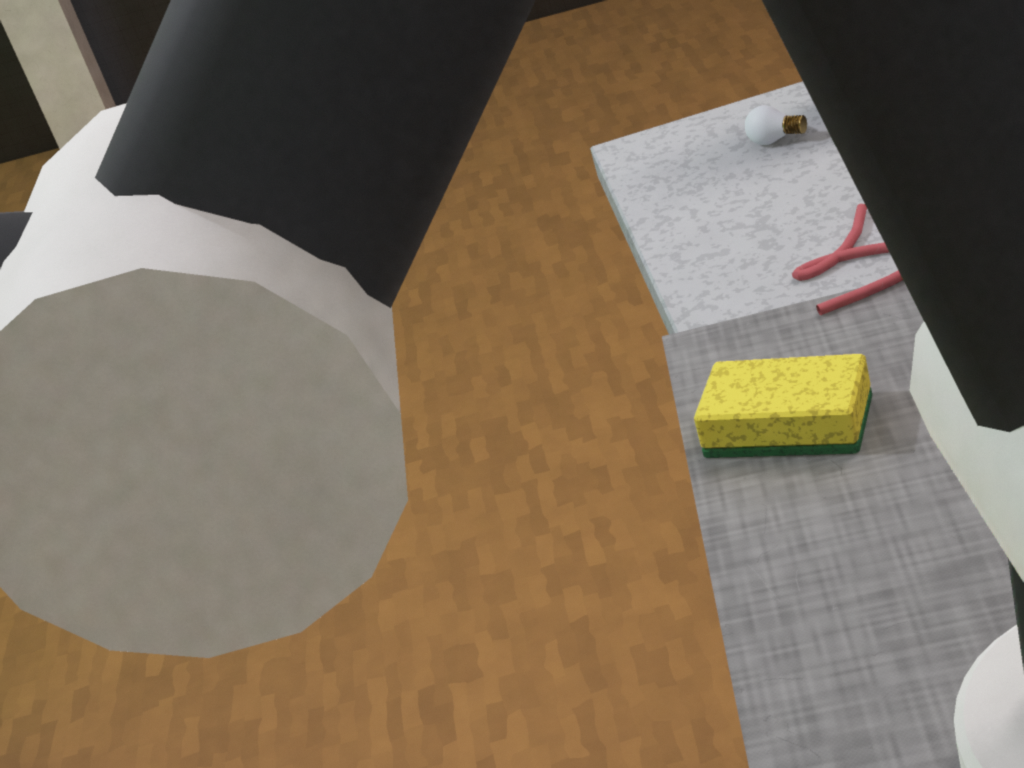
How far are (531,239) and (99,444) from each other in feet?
8.215

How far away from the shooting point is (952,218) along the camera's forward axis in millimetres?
437

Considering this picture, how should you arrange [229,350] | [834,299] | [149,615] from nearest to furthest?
[229,350], [149,615], [834,299]

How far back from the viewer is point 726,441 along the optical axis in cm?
84.0

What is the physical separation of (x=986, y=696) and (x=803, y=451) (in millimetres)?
237

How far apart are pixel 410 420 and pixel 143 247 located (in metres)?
2.085

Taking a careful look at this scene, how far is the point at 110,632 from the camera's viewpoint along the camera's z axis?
1.204ft

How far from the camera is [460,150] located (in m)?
0.379

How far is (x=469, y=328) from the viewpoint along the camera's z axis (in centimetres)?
260.9

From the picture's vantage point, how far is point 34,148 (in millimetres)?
4017

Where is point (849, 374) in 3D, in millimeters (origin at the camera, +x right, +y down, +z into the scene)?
(180, -5, 832)

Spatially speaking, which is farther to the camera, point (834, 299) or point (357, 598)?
point (357, 598)

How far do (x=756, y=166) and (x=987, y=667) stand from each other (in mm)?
583

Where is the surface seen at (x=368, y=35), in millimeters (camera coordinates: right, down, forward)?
(-32, -77, 345)

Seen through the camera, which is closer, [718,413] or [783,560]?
[783,560]

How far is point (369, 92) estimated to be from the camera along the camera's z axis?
34.9cm

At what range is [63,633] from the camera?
218.5 cm
